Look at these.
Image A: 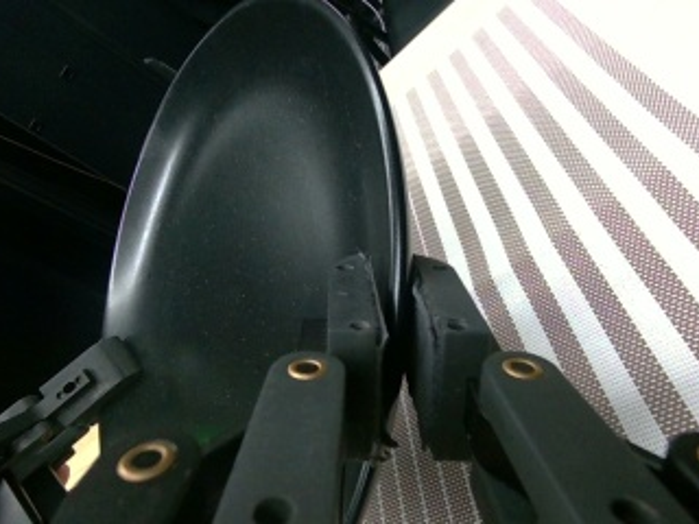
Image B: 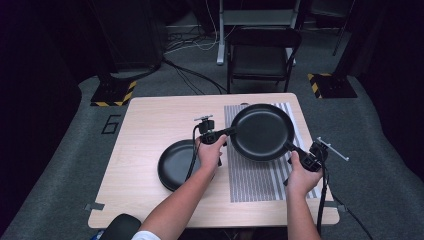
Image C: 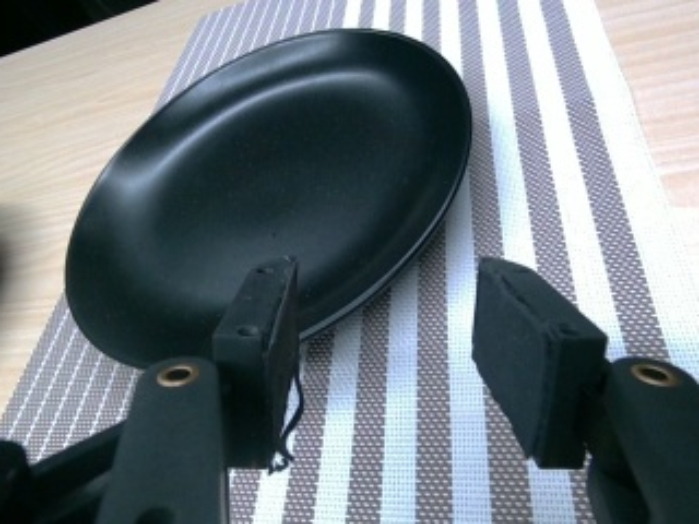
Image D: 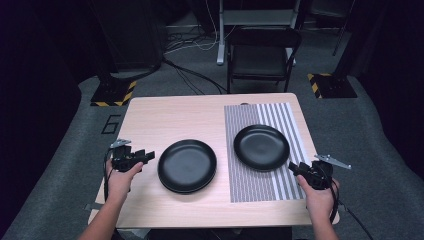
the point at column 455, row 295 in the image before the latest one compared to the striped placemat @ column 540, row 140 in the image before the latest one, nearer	The point at column 455, row 295 in the image before the latest one
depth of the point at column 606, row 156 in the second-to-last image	19.6 centimetres
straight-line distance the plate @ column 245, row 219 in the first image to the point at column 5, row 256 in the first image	166.0 centimetres
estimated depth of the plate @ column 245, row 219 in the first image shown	20.5 centimetres
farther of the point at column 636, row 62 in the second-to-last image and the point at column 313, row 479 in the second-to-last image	The point at column 636, row 62 in the second-to-last image
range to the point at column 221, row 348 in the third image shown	7.2 centimetres
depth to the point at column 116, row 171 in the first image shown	164.6 centimetres
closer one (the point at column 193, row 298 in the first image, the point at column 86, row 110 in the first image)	The point at column 193, row 298 in the first image
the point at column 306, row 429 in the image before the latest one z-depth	17.5 centimetres
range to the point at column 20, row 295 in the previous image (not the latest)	28.5 centimetres
